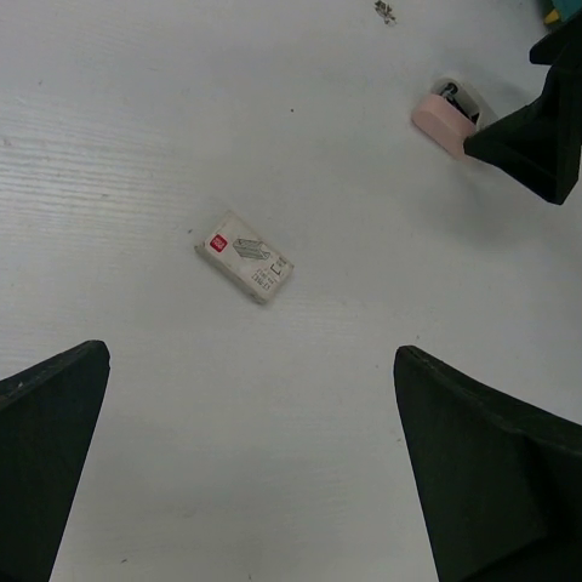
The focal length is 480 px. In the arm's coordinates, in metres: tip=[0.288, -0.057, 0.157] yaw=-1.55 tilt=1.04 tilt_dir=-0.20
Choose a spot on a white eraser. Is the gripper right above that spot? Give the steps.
White eraser: at (234, 247)
Going straight down, the gripper lands at: (172, 353)
Error right in the image ≈ 0.033 m
Error up in the image ≈ 0.063 m
Image right, in the arm's axes = (cos(yaw), sin(yaw)) = (cos(-1.55), sin(-1.55)) = (0.021, -1.000)
Image up, in the arm's axes = (-sin(yaw), cos(yaw)) = (1.000, 0.021)
Move = error right × image right + error up × image up = 0.033 × (0.021, -1.000) + 0.063 × (1.000, 0.021) = (0.064, -0.032) m
Goal = tip + move = (0.288, -0.057) + (0.064, -0.032) = (0.352, -0.089) m
Distance to move = √(0.064² + (-0.032)²) = 0.072 m
Lined up (within 0.02 m)? 0.072 ≥ 0.02, so no
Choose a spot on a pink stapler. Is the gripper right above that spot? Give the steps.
Pink stapler: at (452, 112)
Going straight down, the gripper lands at: (172, 353)
Error right in the image ≈ 0.190 m
Error up in the image ≈ 0.171 m
Image right, in the arm's axes = (cos(yaw), sin(yaw)) = (cos(-1.55), sin(-1.55)) = (0.021, -1.000)
Image up, in the arm's axes = (-sin(yaw), cos(yaw)) = (1.000, 0.021)
Move = error right × image right + error up × image up = 0.190 × (0.021, -1.000) + 0.171 × (1.000, 0.021) = (0.175, -0.186) m
Goal = tip + move = (0.288, -0.057) + (0.175, -0.186) = (0.463, -0.243) m
Distance to move = √(0.175² + (-0.186)²) = 0.255 m
Lined up (within 0.02 m)? 0.255 ≥ 0.02, so no
